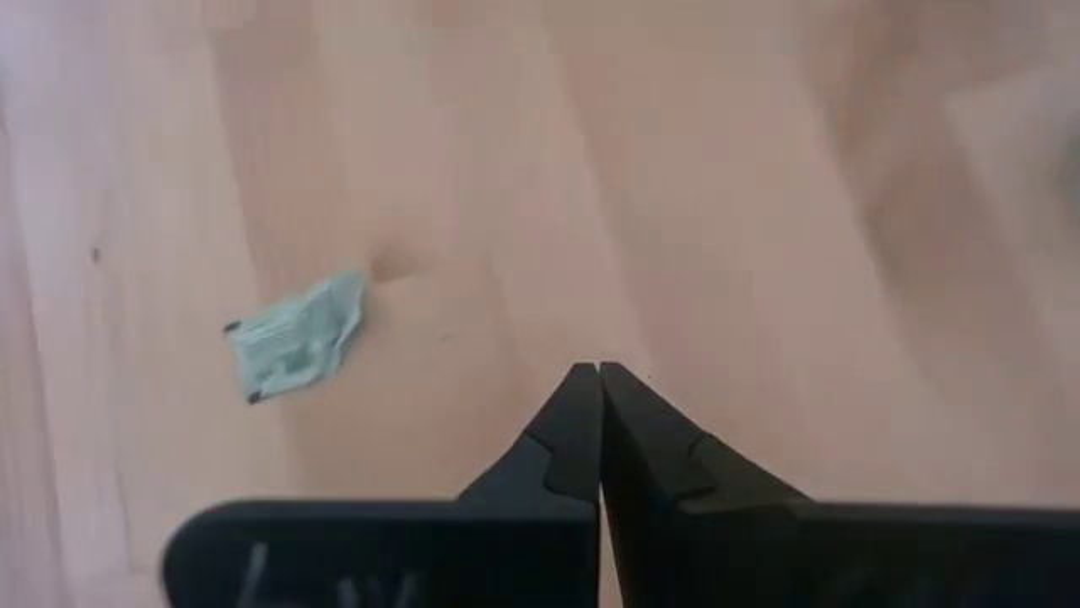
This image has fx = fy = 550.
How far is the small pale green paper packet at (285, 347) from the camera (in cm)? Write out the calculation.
Actual size ≈ 5.4 cm
Edges: (239, 369), (361, 312)
Size in pixels = √((361 − 239)² + (369 − 312)²) = 135 px
Distance from the camera = focal length × actual size ÷ size in pixels = 550 × 5.4 ÷ 135 = 22.0 cm
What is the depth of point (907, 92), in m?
0.218
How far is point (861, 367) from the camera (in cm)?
20.3
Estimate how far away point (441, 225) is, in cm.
22.2
